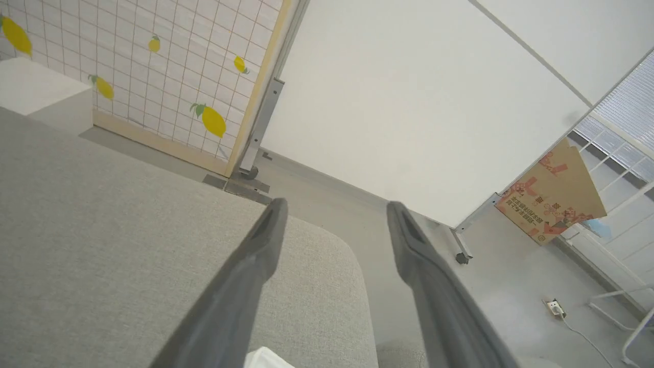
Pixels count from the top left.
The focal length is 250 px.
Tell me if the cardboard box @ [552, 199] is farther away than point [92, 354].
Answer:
Yes
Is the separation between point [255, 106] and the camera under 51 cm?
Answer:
No
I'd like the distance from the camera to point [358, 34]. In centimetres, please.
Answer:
83.5 cm
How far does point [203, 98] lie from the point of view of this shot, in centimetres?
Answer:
78.1 cm
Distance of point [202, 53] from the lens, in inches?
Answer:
27.7 in
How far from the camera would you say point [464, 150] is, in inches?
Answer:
43.5 in
